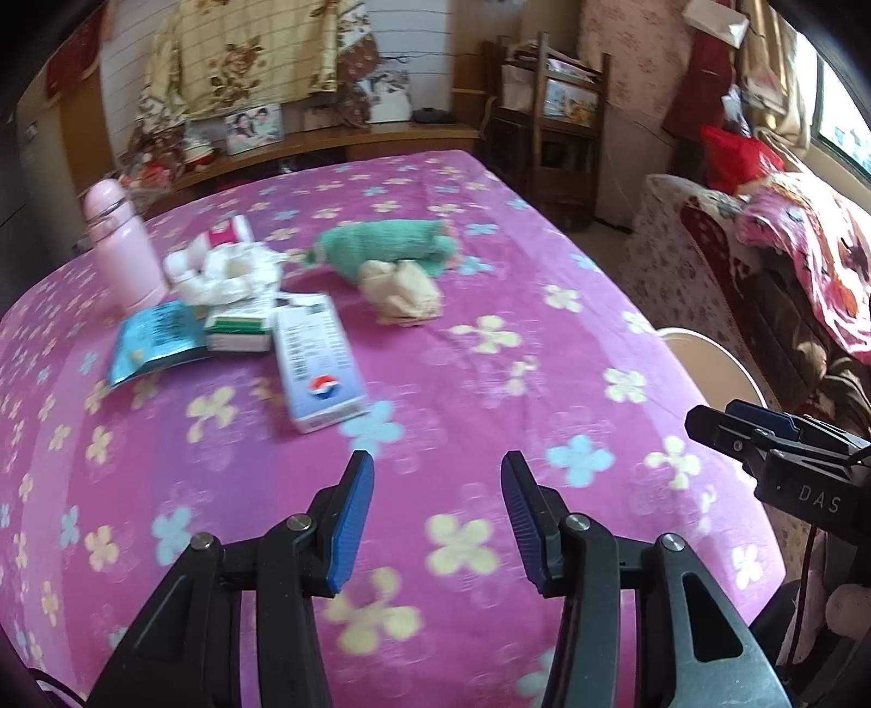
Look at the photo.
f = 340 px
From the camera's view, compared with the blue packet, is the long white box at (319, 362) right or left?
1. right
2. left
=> 1
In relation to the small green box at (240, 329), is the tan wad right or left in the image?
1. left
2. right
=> 2
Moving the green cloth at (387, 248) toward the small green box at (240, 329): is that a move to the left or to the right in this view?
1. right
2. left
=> 2
